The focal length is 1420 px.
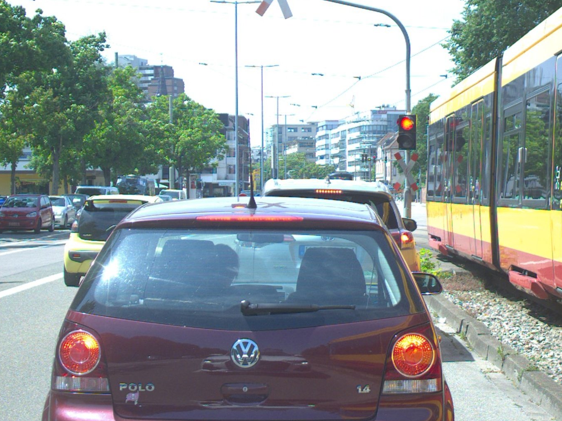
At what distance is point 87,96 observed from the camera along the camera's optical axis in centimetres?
7211

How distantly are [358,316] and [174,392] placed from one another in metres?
1.48

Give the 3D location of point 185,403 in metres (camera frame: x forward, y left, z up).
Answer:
(5.25, 0.35, -0.71)

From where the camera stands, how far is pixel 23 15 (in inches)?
1921

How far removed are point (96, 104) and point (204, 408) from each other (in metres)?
66.1

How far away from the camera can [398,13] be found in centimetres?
2996

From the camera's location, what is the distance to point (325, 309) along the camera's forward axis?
18.4ft

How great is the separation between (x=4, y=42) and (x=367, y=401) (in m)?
45.0

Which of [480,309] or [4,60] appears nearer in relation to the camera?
[480,309]

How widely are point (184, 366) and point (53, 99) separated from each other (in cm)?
5905

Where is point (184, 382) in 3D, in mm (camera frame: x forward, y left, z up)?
(5211, 355, -627)

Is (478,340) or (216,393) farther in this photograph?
(478,340)

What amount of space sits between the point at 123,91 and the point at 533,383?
65.3 meters

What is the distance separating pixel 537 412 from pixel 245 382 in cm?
534

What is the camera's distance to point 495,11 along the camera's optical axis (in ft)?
243

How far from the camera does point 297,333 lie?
521 centimetres

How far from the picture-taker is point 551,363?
1214cm

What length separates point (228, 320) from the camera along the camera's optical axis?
527 cm

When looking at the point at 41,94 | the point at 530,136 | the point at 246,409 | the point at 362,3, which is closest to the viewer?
the point at 246,409

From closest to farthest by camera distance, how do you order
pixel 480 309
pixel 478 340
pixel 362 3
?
pixel 478 340
pixel 480 309
pixel 362 3

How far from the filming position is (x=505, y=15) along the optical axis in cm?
7429

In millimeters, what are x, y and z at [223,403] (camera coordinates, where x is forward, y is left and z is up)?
(5122, 205, -693)

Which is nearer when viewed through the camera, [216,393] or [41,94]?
[216,393]
